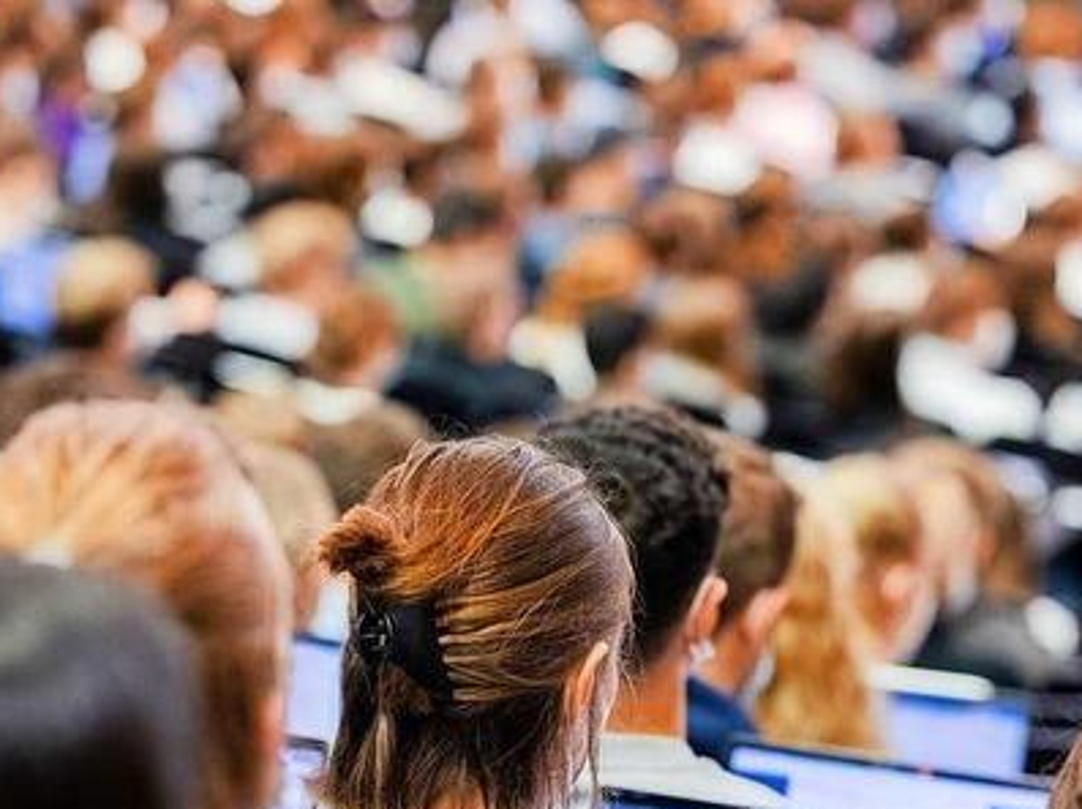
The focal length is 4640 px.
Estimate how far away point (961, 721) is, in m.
6.576
